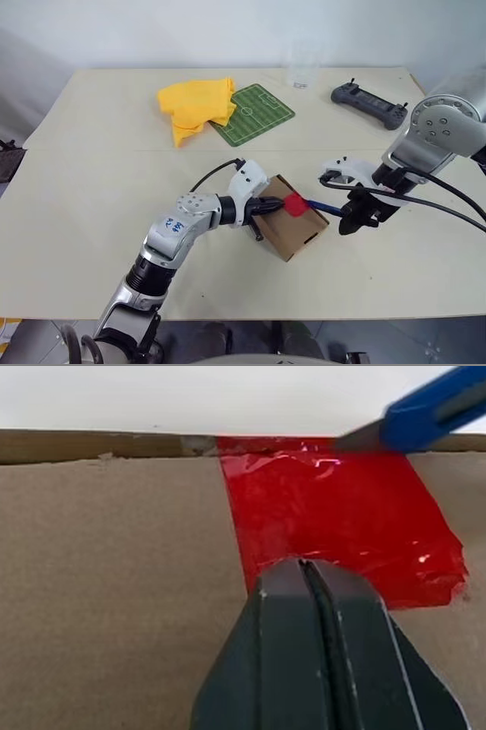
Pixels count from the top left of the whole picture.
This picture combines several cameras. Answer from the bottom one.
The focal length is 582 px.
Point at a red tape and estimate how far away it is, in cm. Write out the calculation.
Location: (344, 512)
Edges: (229, 507), (454, 534)
Size in pixels = sqrt((454 - 229)^2 + (534 - 507)^2) = 227 px
Actual size ≈ 5.1 cm
Depth = focal length * actual size / size in pixels = 582 * 5.1 / 227 = 13.1 cm
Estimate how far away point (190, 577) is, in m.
0.106
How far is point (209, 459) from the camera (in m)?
0.128
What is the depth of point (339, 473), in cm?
13.3
